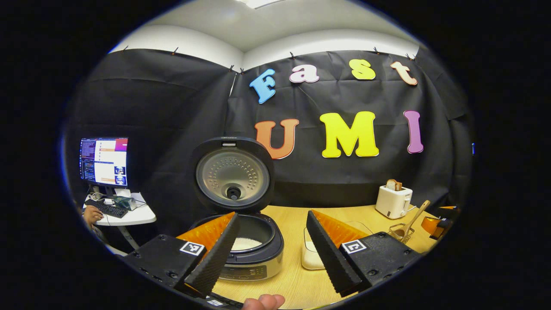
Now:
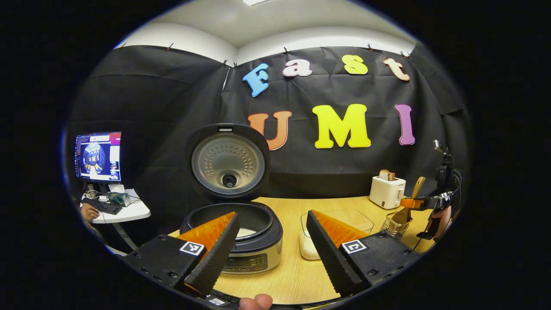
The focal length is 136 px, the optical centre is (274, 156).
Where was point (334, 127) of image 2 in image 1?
[341, 135]
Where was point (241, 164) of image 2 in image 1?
[245, 178]
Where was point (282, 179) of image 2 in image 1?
[288, 188]
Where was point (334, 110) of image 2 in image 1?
[341, 117]
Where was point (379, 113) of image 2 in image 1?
[387, 120]
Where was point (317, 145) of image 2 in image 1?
[324, 154]
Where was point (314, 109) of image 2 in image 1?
[321, 117]
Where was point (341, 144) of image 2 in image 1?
[348, 154]
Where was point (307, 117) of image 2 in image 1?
[314, 125]
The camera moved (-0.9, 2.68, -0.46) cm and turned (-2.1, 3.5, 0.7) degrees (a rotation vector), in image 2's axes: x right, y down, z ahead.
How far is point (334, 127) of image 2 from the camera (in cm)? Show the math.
In image 1: (341, 135)
Lens distortion: too large to triangulate
Depth ≈ 68.1 cm
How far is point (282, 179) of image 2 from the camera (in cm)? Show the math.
In image 1: (288, 188)
Lens distortion: small
Corrected for the turn = (288, 188) rotated by (2.1, -3.5, -0.7) degrees = (280, 183)
Parallax in y = 183 − 179 = 4 px, too small to triangulate
Depth ≈ 80.0 cm
